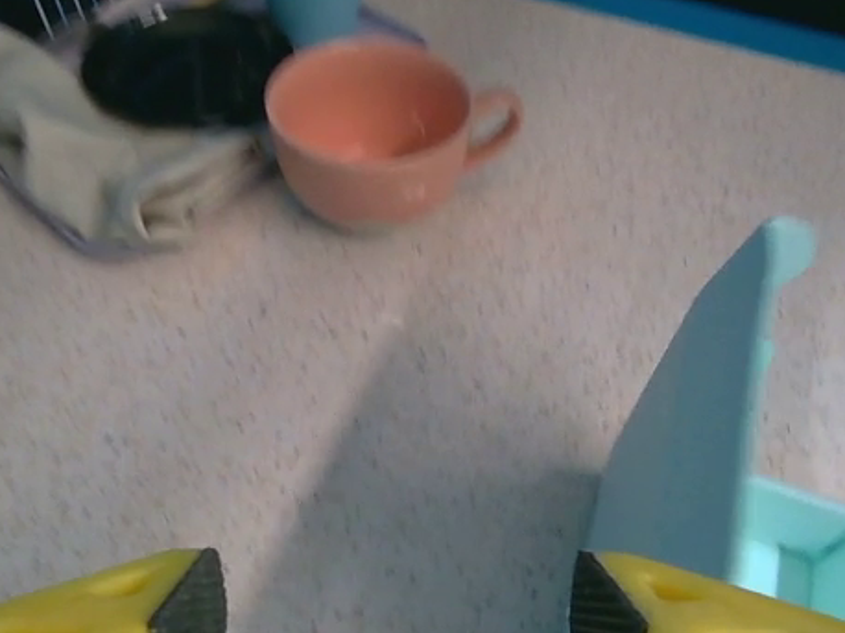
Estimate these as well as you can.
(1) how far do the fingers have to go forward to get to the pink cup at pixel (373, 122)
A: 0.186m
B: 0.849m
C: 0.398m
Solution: C
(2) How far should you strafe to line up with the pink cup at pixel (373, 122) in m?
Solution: 0.017m left.
